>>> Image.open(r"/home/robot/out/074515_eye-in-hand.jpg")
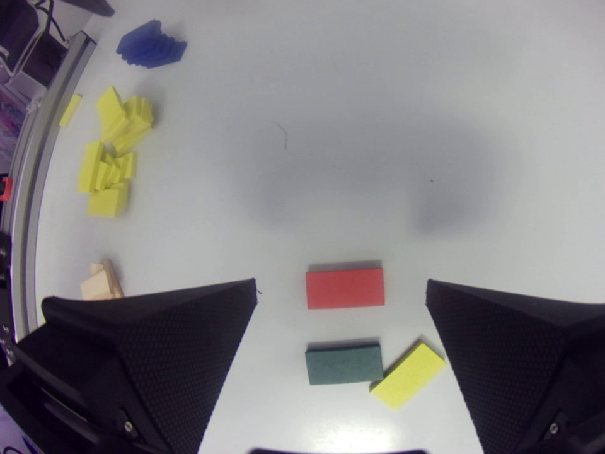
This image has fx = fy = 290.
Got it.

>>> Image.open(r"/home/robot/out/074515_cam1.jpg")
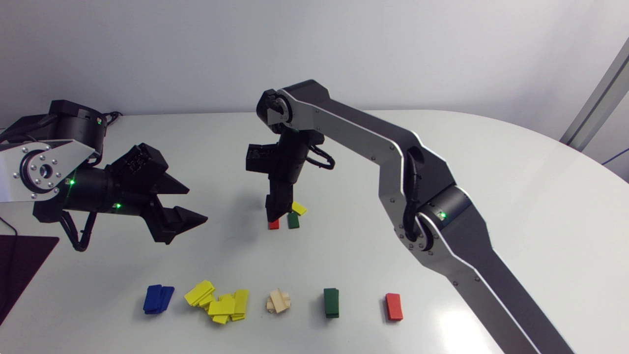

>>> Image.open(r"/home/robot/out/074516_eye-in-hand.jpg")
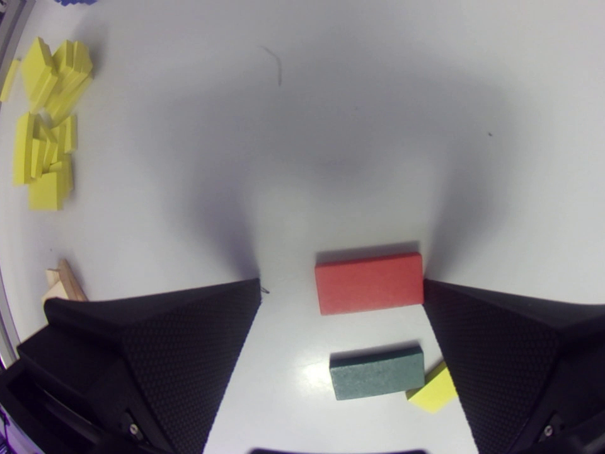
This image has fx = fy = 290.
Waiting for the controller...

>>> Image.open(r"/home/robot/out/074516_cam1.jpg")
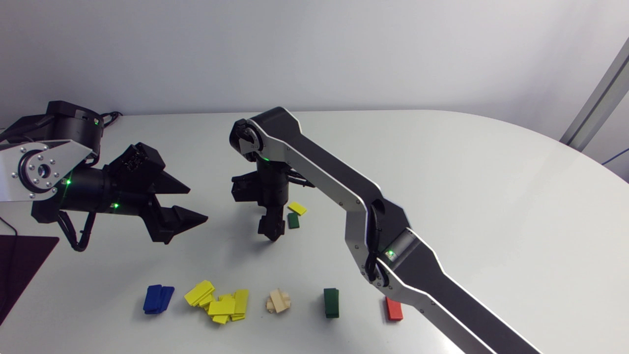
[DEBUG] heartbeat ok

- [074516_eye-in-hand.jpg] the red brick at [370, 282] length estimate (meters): 0.04
